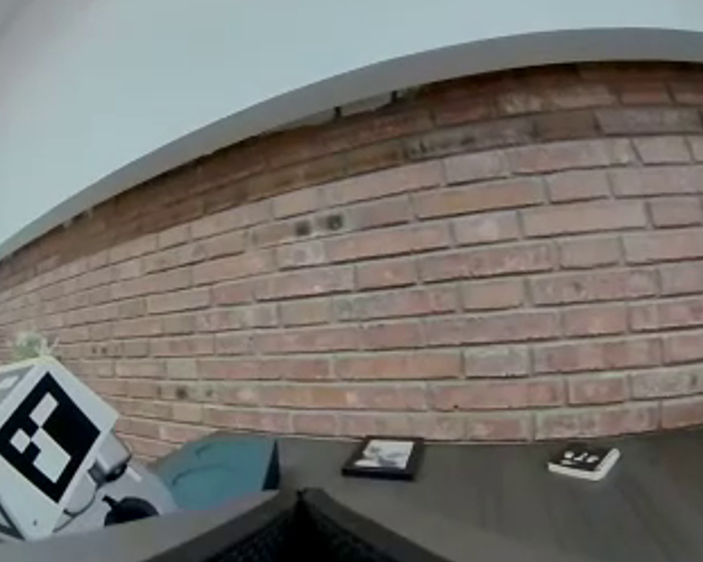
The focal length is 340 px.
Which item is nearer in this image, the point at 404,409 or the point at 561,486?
the point at 561,486

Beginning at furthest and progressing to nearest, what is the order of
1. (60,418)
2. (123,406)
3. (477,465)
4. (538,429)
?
(123,406)
(538,429)
(477,465)
(60,418)

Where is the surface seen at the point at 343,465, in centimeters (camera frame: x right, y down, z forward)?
(-0.7, 29.5, 49.9)

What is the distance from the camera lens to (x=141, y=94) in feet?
2.376

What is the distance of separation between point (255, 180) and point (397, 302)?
16.73 inches

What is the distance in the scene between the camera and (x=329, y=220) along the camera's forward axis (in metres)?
0.693

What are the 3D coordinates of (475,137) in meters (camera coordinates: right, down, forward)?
(0.231, -0.268, 0.616)

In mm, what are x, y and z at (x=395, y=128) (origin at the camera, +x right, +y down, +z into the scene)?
(91, -303, 663)

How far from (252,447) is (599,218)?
0.689m

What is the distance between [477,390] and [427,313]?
165mm

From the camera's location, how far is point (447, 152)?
630 mm

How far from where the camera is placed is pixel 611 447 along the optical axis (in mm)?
455

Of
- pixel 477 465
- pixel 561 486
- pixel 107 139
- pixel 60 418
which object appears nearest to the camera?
pixel 60 418

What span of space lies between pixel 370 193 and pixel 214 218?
38.5 centimetres

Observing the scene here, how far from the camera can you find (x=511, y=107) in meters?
0.597

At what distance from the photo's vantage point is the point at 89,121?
0.796m

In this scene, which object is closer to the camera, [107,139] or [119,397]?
[107,139]

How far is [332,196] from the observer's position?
2.279ft

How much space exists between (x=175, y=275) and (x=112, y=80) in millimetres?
608

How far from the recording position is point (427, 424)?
0.603 metres

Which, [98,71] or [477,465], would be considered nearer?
[477,465]

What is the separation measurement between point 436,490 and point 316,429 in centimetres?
31.4

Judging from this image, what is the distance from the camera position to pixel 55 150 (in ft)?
2.805
